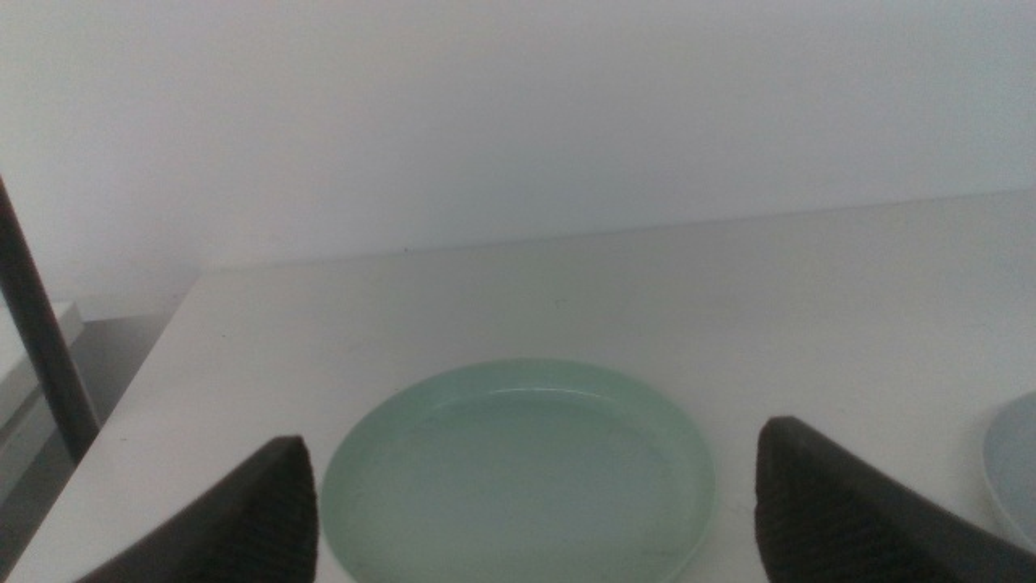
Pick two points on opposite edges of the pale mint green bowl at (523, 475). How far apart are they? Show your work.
True size ≈ 18.7 cm
Edge pixels: (327, 471), (713, 471)
Size in the image = 713 − 327 = 386 px
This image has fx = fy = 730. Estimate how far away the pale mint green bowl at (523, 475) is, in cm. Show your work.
Distance = focal length × true size / size in the image = 730 × 18.7 / 386 = 35.4 cm
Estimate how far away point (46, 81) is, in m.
0.565
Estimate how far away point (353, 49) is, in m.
0.576
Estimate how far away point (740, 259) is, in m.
0.601
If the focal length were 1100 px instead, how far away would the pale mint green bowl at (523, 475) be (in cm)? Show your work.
Distance = focal length × true size / size in the image = 1100 × 18.7 / 386 = 53.3 cm
